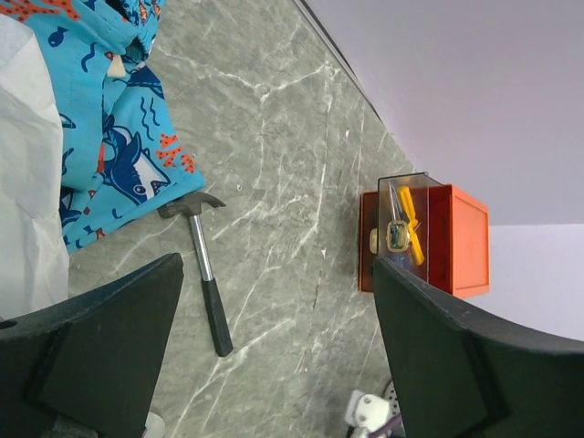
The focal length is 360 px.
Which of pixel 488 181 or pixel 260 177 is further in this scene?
pixel 488 181

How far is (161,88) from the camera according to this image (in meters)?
0.31

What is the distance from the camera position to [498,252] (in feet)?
3.13

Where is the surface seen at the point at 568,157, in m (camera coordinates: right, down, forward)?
(0.526, -0.121, 0.668)

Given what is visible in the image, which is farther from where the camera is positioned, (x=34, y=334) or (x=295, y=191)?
(x=295, y=191)

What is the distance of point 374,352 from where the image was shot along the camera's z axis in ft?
2.03

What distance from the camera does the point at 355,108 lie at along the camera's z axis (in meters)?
0.60

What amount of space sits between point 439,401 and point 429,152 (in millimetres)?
757

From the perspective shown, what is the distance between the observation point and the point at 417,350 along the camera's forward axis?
0.10 meters

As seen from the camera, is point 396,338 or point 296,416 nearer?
point 396,338

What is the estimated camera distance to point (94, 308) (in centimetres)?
8.7

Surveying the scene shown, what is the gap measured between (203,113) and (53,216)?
0.20 m

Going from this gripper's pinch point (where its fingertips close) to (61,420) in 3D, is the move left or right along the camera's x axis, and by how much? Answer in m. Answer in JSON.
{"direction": "left", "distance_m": 0.042}

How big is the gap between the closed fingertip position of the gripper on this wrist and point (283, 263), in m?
0.30

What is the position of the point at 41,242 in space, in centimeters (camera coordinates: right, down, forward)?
(-13.5, 1.1, 19.1)

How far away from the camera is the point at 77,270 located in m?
0.27

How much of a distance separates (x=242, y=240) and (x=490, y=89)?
18.91 inches

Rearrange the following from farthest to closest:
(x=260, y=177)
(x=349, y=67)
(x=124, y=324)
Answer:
1. (x=349, y=67)
2. (x=260, y=177)
3. (x=124, y=324)

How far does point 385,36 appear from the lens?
21.19 inches

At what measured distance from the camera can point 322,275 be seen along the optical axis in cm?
50.8

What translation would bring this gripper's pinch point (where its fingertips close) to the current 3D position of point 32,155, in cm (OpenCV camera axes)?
(-13.1, -5.2, 3.7)

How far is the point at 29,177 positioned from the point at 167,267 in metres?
0.12

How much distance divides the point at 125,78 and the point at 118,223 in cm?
11.5

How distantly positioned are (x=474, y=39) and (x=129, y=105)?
18.72 inches

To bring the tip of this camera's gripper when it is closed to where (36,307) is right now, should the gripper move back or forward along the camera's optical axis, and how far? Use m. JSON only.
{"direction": "forward", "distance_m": 0.034}

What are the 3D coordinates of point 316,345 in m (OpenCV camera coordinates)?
(0.035, 0.170, 0.490)

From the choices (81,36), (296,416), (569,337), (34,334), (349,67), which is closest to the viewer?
(34,334)
